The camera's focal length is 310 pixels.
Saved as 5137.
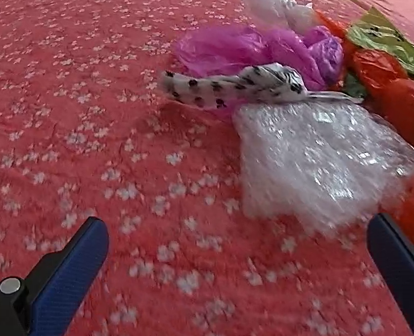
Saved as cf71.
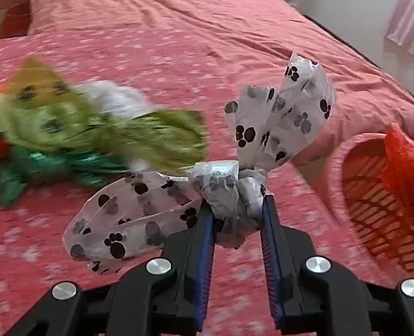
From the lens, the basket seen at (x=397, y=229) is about 18 in away.
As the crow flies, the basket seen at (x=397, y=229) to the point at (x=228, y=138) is 15 in.
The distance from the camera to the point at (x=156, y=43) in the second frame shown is 17 in.
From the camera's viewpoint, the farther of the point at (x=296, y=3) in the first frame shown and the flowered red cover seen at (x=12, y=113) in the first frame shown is the point at (x=296, y=3) in the first frame shown.
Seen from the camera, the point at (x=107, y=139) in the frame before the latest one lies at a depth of 9 in.
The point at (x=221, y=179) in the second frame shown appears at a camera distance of 5 in.
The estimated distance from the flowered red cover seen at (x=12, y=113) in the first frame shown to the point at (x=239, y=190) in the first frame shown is 8 in.
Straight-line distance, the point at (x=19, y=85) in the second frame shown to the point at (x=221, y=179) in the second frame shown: 9 in.
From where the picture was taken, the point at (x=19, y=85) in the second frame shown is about 9 in away.
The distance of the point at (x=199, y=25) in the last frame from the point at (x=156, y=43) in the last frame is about 33 in.
